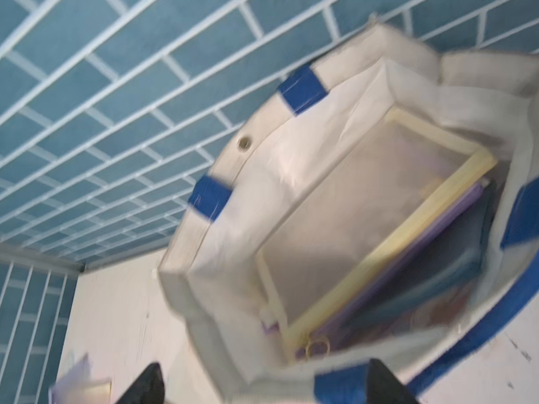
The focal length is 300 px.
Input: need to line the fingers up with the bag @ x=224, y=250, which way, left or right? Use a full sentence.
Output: Horizontally, the bag @ x=224, y=250 is offset from the gripper to the left.
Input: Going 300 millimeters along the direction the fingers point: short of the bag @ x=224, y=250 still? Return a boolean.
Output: false
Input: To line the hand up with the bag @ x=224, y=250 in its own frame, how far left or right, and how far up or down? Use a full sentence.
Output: The sideways and vertical offset from the gripper's axis to the bag @ x=224, y=250 is 37 millimeters left and 98 millimeters down.
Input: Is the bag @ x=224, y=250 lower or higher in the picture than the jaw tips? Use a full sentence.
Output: In the picture, the bag @ x=224, y=250 appears higher than the jaw tips.
